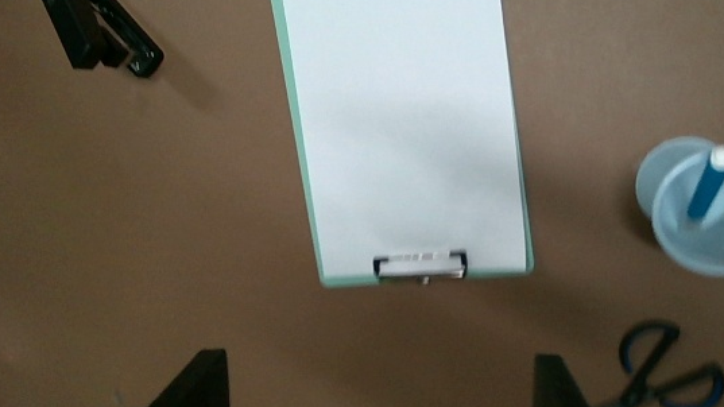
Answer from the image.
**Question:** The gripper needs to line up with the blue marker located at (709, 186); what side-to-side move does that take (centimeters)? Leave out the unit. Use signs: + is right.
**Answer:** 21

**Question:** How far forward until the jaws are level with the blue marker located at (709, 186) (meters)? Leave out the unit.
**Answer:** 0.20

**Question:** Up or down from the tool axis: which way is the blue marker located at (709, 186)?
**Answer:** up

